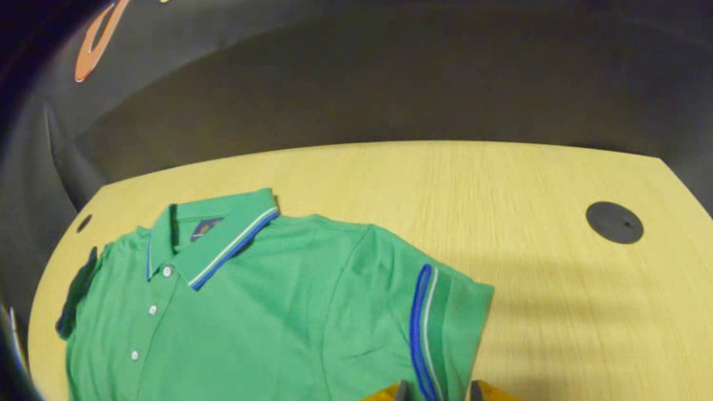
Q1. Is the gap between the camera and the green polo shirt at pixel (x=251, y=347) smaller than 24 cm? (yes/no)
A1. yes

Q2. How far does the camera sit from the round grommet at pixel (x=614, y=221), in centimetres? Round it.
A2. approximately 18 cm

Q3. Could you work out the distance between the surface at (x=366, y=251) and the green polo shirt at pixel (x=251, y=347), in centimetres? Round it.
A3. approximately 11 cm

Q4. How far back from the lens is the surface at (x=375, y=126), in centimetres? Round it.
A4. approximately 35 cm

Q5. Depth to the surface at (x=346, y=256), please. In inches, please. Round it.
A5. approximately 8 in

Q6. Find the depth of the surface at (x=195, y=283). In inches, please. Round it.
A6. approximately 8 in

